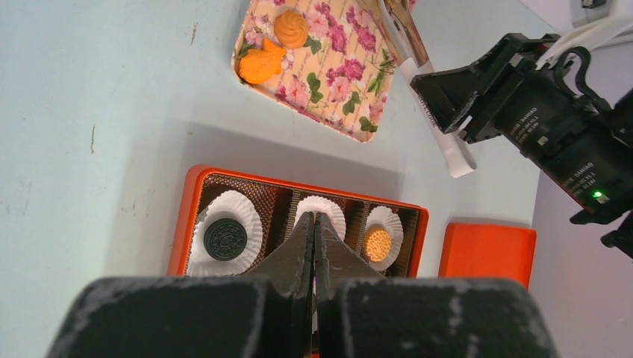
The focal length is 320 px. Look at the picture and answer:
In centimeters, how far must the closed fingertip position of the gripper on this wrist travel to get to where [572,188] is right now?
21.8

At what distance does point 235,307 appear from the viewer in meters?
0.03

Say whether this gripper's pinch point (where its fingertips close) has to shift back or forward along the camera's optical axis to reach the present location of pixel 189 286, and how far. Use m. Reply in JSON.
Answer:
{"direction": "back", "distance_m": 0.116}

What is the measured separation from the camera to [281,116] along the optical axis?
1.257ft

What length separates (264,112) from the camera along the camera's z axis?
1.218ft

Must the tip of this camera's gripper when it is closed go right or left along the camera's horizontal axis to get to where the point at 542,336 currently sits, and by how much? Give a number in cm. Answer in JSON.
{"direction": "right", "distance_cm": 2.3}

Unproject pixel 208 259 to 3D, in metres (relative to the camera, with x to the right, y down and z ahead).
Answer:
(-0.118, 0.085, 0.343)

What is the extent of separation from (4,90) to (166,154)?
126mm

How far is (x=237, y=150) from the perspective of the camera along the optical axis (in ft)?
1.18

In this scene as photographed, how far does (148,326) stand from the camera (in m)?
0.03

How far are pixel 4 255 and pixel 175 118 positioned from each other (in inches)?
7.04

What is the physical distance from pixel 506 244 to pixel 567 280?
0.20 meters

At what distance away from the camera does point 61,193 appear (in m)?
0.28

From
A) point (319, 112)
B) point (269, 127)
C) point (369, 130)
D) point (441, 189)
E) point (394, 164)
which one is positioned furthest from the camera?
point (441, 189)

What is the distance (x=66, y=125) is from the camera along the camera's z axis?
0.28 m

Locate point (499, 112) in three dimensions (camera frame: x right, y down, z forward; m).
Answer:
(0.156, -0.059, 0.276)

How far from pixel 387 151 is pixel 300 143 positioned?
14.7cm

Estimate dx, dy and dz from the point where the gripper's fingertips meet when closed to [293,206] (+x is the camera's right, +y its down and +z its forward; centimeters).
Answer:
(-2.6, 1.2, 20.5)

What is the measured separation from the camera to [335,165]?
0.43 m

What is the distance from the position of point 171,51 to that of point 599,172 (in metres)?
0.38

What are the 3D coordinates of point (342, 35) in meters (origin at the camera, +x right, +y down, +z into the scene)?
(0.032, -0.187, 0.412)

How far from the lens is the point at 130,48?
0.29 metres

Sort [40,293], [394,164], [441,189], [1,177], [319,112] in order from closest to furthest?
[1,177], [40,293], [319,112], [394,164], [441,189]

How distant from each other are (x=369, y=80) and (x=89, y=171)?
0.34 metres

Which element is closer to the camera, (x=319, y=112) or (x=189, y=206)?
(x=189, y=206)

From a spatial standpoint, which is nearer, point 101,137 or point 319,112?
point 101,137

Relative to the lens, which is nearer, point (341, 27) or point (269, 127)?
point (269, 127)
